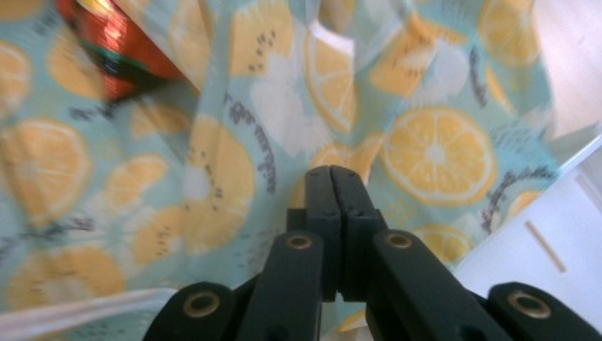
Of the spot at pixel (572, 314) and the bag at (213, 176), the lower depth value goes to the spot at pixel (572, 314).
Of the spot at pixel (34, 94) and the spot at pixel (199, 154), the lower depth value goes to the spot at pixel (199, 154).
Of the spot at pixel (44, 280) and the spot at pixel (115, 120), the lower depth value goes to the spot at pixel (44, 280).
Of the spot at pixel (179, 50) and the spot at pixel (376, 249), the lower depth value goes to the spot at pixel (376, 249).
The distance separating the spot at pixel (199, 154) and the bag at (213, 176) is roughly 1.2 cm.
The spot at pixel (115, 120) and the spot at pixel (179, 50) sit about 5.3 cm from each other.
The actual distance between the spot at pixel (572, 314) and the spot at pixel (44, 280) is close to 18.4 cm.
